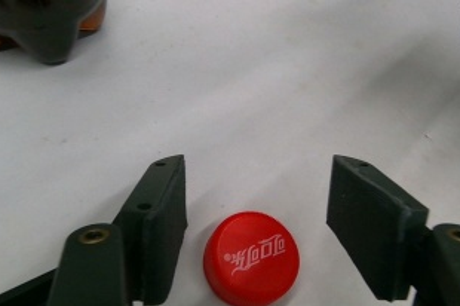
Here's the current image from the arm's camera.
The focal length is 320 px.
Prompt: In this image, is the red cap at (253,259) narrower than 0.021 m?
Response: no

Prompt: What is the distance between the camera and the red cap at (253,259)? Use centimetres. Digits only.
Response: 10.5

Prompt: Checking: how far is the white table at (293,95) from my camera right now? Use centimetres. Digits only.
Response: 16.0

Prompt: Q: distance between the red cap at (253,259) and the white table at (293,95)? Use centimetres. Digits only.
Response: 9.0

